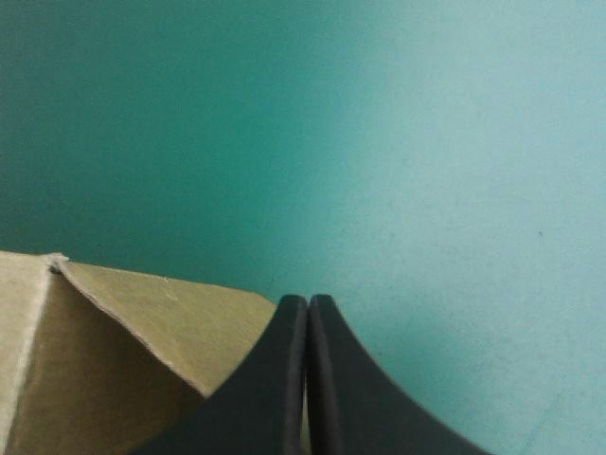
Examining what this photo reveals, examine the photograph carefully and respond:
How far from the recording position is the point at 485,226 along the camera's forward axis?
11.22 inches

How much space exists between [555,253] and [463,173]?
69 mm

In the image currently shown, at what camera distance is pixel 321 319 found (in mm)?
103

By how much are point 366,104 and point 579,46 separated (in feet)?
0.45

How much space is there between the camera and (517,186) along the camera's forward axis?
0.942 feet

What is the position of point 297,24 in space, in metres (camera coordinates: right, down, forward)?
(-0.003, -0.134, 0.348)

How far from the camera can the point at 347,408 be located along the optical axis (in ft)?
0.23

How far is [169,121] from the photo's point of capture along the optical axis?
1.144 feet

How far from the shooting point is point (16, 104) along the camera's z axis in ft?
1.25

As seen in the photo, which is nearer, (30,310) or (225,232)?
(30,310)

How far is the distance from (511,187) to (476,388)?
120 mm

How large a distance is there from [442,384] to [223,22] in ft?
0.97

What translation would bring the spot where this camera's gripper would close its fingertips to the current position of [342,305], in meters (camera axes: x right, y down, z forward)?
(0.024, 0.030, 0.168)

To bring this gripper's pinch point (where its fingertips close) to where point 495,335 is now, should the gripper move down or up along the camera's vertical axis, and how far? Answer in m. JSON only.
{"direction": "down", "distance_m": 0.042}

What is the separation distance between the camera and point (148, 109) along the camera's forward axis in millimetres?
355

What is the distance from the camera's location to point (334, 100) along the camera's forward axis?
1.070 feet

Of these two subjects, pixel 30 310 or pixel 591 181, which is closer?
pixel 30 310

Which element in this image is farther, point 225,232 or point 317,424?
point 225,232

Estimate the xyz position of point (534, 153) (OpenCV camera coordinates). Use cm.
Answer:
(14.3, -3.2, 29.0)

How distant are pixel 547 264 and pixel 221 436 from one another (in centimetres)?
26.0

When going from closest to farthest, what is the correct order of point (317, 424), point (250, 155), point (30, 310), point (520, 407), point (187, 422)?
point (187, 422)
point (317, 424)
point (30, 310)
point (520, 407)
point (250, 155)

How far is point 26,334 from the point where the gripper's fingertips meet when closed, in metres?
0.08

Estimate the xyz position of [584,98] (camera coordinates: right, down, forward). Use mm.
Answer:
(175, -66, 292)

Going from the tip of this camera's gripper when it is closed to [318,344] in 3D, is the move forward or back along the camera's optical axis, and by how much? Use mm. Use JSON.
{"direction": "back", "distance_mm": 28}

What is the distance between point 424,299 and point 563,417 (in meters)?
0.09

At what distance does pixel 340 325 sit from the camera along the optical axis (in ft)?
0.33

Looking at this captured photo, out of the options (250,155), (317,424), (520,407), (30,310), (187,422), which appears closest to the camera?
(187,422)
